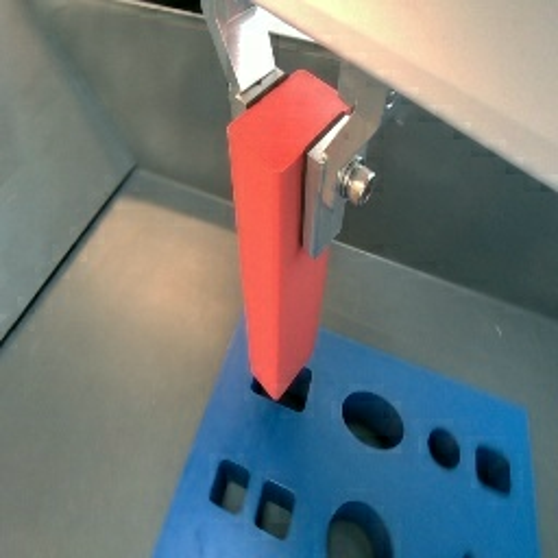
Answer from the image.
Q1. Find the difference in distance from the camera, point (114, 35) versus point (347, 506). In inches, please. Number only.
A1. 5.5

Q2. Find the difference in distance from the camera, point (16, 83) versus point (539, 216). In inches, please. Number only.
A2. 2.4

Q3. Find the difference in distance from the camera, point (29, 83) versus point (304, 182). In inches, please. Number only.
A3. 10.2

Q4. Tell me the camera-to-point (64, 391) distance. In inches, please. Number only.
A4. 12.3

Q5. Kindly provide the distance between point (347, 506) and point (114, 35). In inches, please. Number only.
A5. 16.4

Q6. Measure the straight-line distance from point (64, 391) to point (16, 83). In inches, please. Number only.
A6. 10.4

